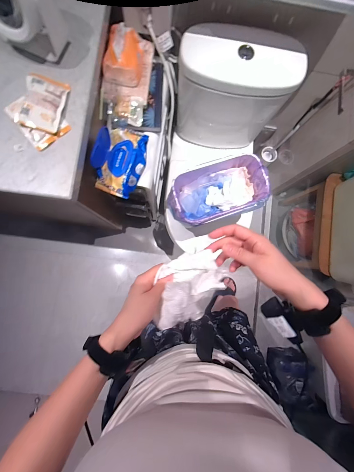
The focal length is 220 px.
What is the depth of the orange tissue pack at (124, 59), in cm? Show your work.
Opposite edges: (130, 27), (119, 84)
Actual span ≈ 15.8 cm
Span in pixels = √((130 - 119)² + (84 - 27)²) = 58 px
Distance = focal length × actual span / span in pixels = 220 × 15.8 / 58 = 59.9 cm
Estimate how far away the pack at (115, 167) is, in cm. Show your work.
Opposite edges: (127, 129), (108, 193)
Actual span ≈ 18.6 cm
Span in pixels = √((127 - 108)² + (193 - 129)²) = 67 px
Distance = focal length × actual span / span in pixels = 220 × 18.6 / 67 = 61.1 cm
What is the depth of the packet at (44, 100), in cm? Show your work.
Opposite edges: (49, 78), (34, 128)
Actual span ≈ 11.5 cm
Span in pixels = √((49 - 34)² + (128 - 78)²) = 52 px
Distance = focal length × actual span / span in pixels = 220 × 11.5 / 52 = 48.7 cm
